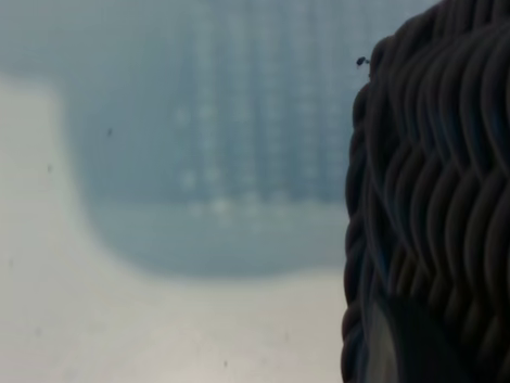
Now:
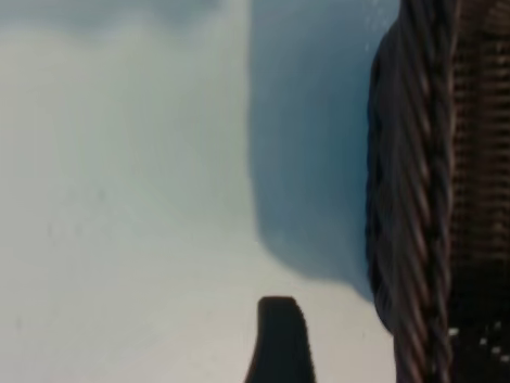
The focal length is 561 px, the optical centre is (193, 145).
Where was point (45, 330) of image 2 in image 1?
[48, 223]
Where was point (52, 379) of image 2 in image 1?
[52, 281]
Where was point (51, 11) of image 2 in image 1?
out of view
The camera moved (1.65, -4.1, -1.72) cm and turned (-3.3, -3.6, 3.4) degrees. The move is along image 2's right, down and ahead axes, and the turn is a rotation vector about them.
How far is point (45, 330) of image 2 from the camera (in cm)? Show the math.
Same point in image 1: (48, 223)
Lens distortion: small
Without the rotation = (48, 223) rotated by (3.3, 3.6, -3.4) degrees = (90, 197)
Shift in y = 197 - 330 = -133 px
Pixels from centre = 197 - 145 = 52 px
Depth = (focal length * move down - pixels from centre * move ahead) / shift = (561 * (-4.1) - 52 * (-1.72)) / (-133) = (-2300.1 - (-89.44)) / (-133) = -2210.66 / (-133) = 16.6 cm
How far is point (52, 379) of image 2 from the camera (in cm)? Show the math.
Same point in image 1: (52, 281)
Lens distortion: small
Without the rotation = (52, 281) rotated by (3.3, 3.6, -3.4) degrees = (98, 253)
Shift in y = 253 - 379 = -126 px
Pixels from centre = 253 - 145 = 108 px
Depth = (focal length * move down - pixels from centre * move ahead) / shift = (561 * (-4.1) - 108 * (-1.72)) / (-126) = (-2300.1 - (-185.76)) / (-126) = -2114.34 / (-126) = 16.8 cm
